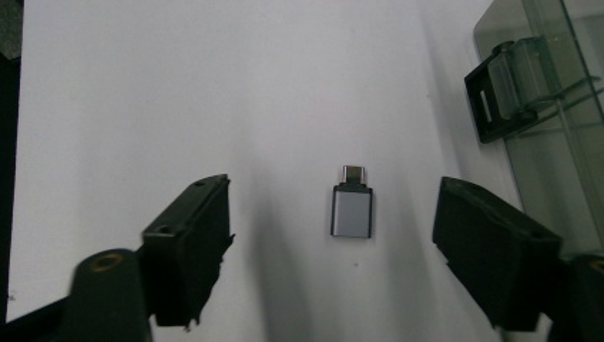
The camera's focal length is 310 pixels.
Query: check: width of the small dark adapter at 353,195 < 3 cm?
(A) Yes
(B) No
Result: (A)
